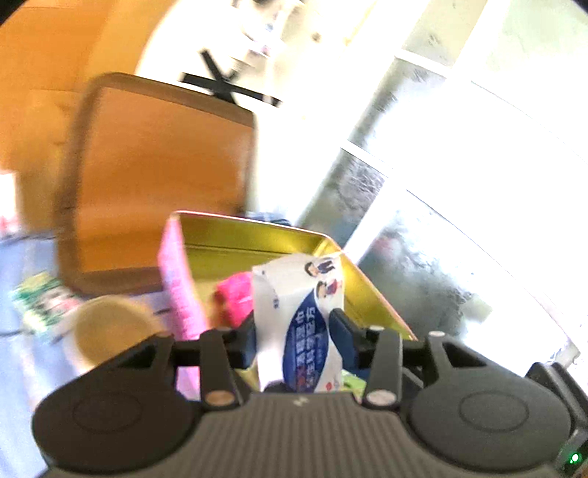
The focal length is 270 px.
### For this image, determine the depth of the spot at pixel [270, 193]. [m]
Estimated at 0.691 meters.

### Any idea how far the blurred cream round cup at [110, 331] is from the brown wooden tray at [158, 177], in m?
Estimated: 0.291 meters.

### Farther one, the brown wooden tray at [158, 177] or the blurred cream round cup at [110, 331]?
The brown wooden tray, it's more distant.

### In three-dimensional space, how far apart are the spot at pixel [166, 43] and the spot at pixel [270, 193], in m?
My estimate is 0.453 meters.

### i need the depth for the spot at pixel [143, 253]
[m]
Roughly 0.350 meters from the viewpoint.

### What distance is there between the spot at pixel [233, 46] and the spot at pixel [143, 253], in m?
0.369 meters or so.

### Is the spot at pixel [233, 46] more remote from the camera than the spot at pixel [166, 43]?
yes

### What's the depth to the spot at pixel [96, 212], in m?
Looks like 0.326 meters.

